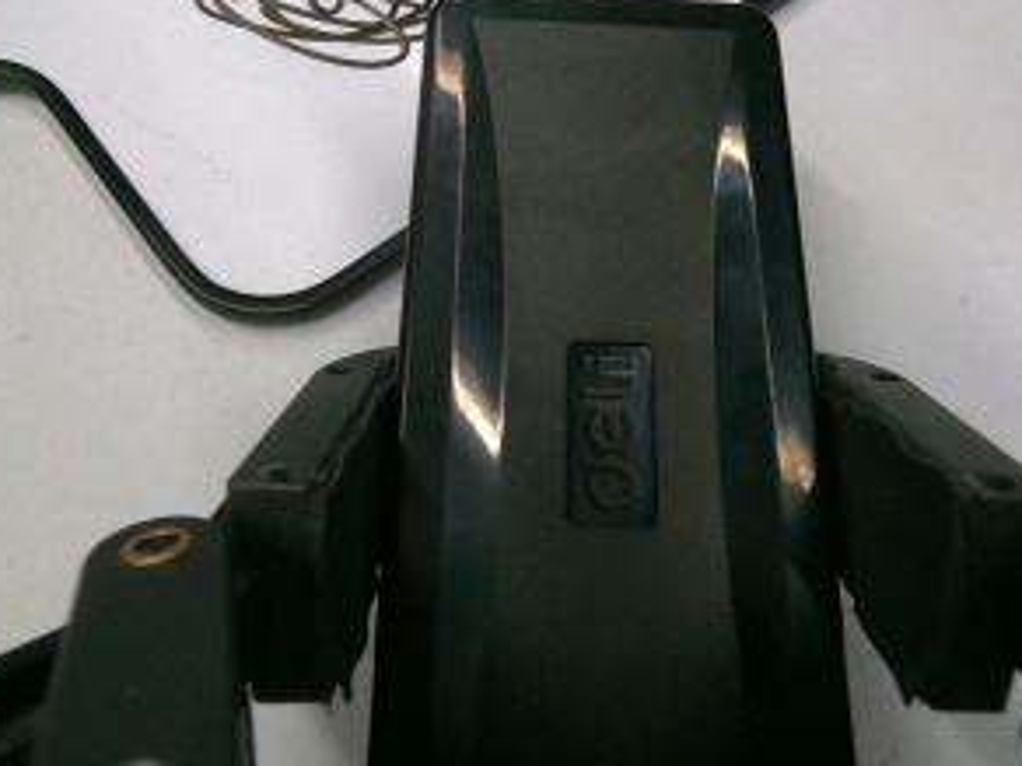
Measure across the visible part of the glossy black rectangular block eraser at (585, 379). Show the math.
True span ≈ 4.2 cm
Edges: (401, 377), (811, 382)
Apparent span = √((811 − 401)² + (382 − 377)²) = 410 px
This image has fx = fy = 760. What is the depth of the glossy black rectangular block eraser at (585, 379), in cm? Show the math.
Depth = focal length × true span ÷ apparent span = 760 × 4.2 ÷ 410 = 7.8 cm
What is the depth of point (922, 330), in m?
0.120
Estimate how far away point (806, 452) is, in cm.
7.7
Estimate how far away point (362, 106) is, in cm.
13.4
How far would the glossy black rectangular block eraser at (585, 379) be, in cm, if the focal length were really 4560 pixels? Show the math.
Depth = focal length × true span ÷ apparent span = 4560 × 4.2 ÷ 410 = 46.7 cm
